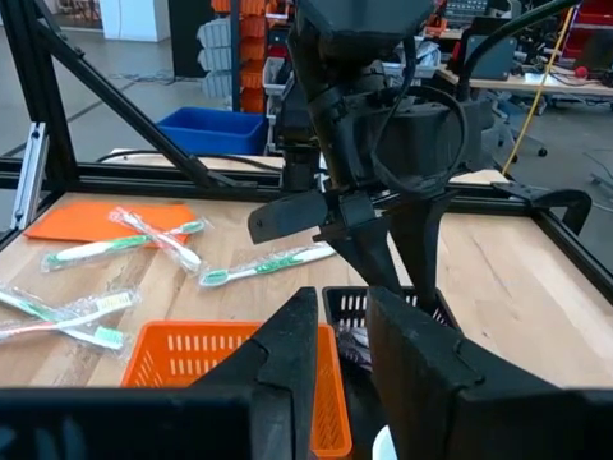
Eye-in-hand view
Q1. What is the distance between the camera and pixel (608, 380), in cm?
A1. Roughly 37.6 centimetres.

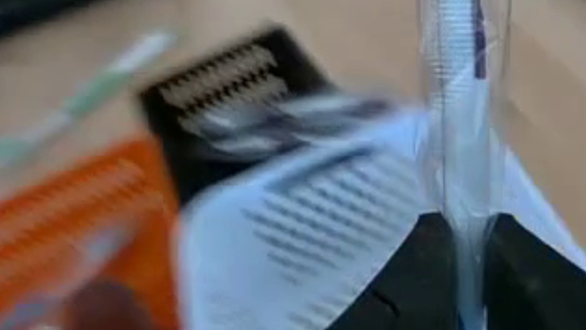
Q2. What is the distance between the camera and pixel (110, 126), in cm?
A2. Roughly 49.7 centimetres.

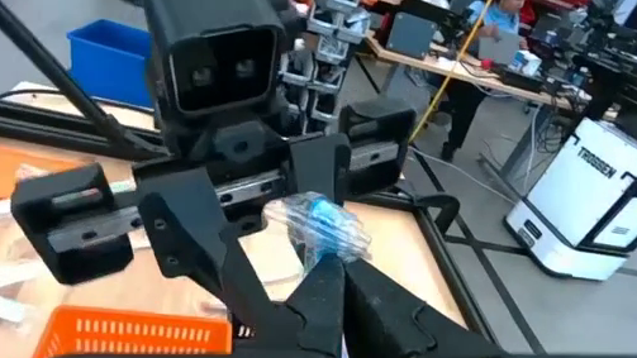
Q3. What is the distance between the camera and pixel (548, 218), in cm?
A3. Roughly 238.1 centimetres.

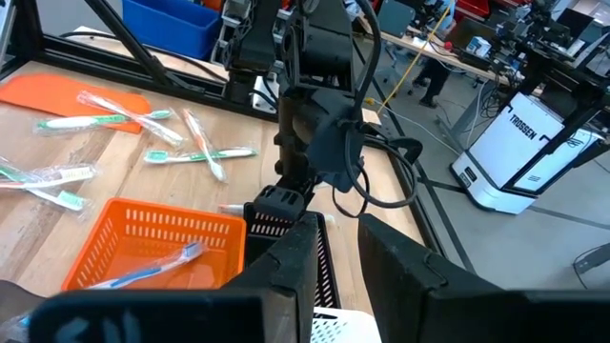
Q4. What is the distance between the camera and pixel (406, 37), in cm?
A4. Roughly 213.9 centimetres.

